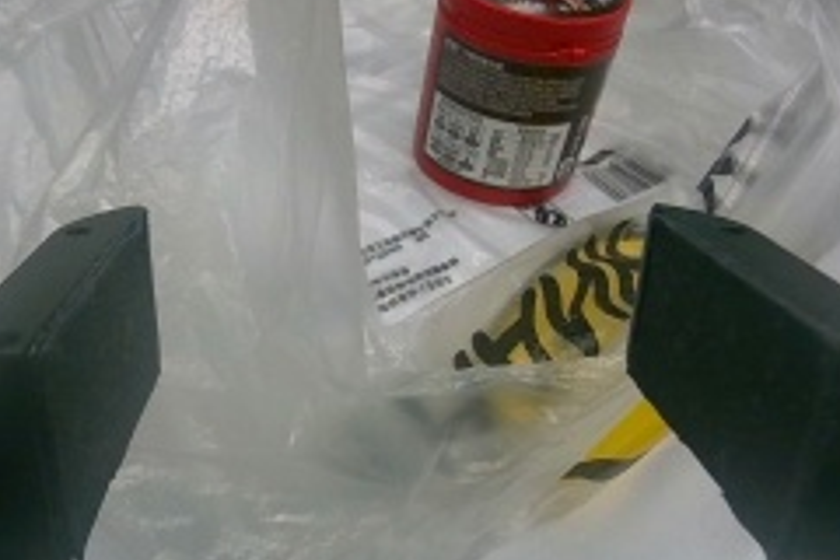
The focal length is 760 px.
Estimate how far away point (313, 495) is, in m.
0.174
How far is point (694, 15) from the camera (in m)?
0.299
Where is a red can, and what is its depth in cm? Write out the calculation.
Location: (516, 71)
Endpoints: (433, 48), (596, 103)
Apparent span = √((596 - 433)² + (103 - 48)²) = 172 px
True span ≈ 5.9 cm
Depth = focal length × true span / apparent span = 760 × 5.9 / 172 = 26.1 cm
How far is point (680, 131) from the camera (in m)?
0.315
